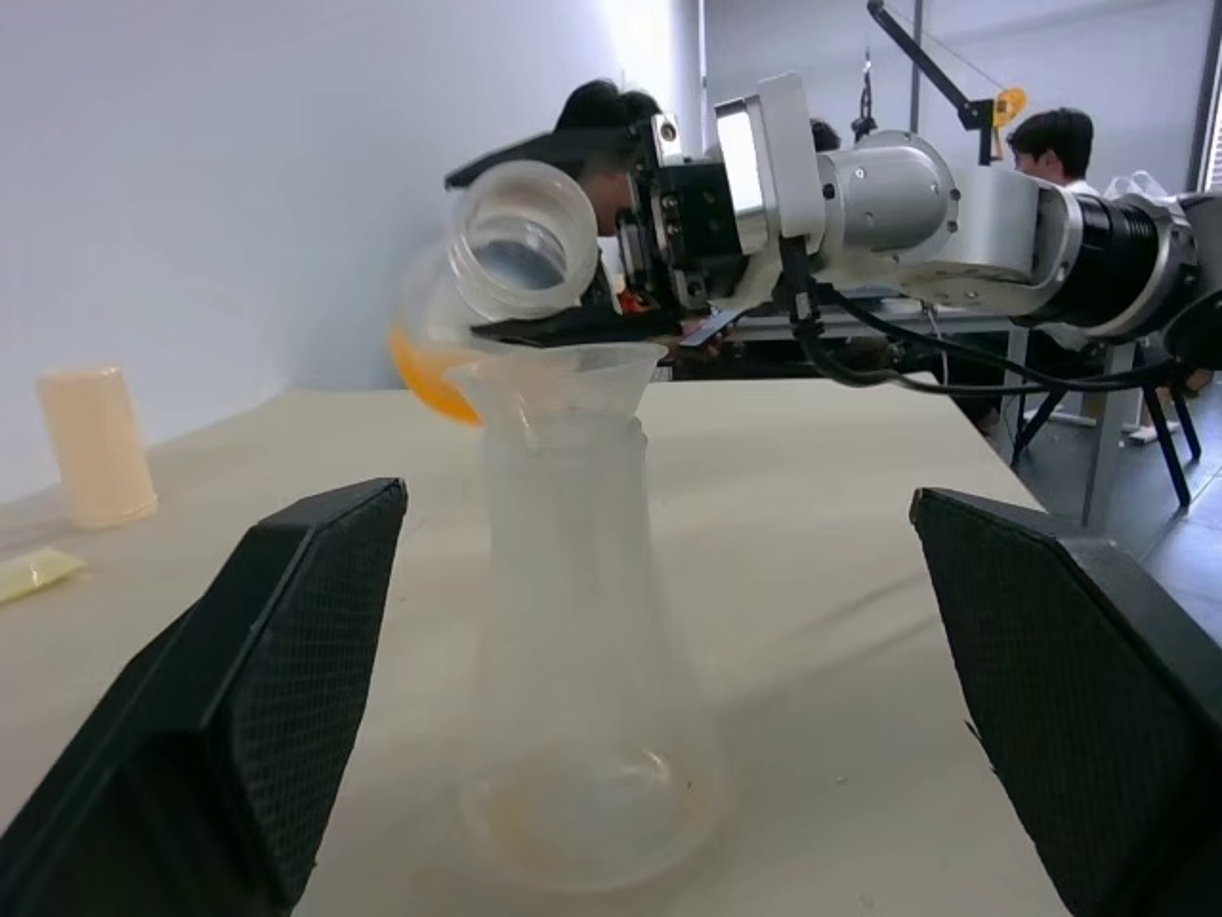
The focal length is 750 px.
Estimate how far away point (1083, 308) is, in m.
0.329
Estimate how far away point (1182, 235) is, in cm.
31.6
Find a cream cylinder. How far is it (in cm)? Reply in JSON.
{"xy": [86, 402], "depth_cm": 48.7}
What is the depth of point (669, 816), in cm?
22.4
